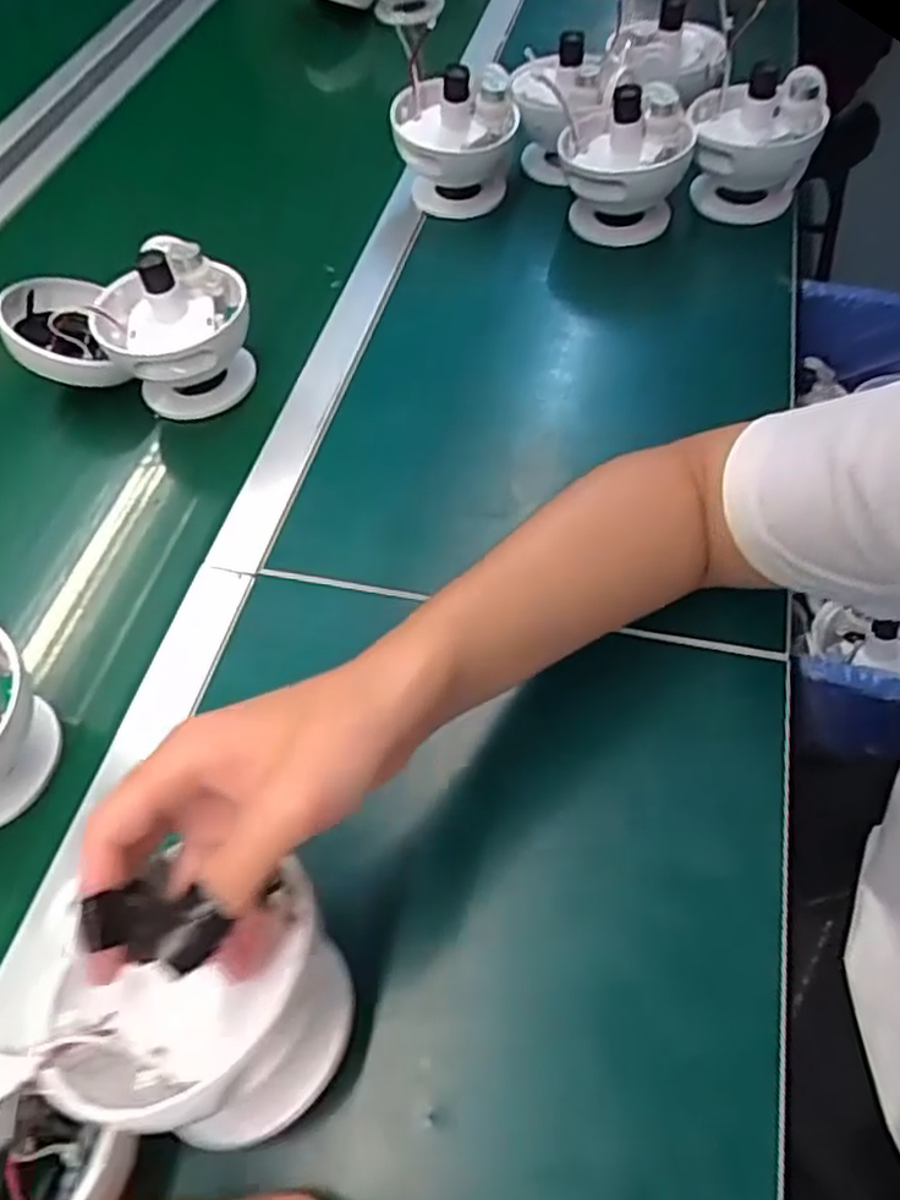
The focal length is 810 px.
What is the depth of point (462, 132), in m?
0.740
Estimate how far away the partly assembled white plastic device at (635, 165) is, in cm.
74.2
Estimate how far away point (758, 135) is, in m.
0.695
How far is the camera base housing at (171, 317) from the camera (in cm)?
63.7
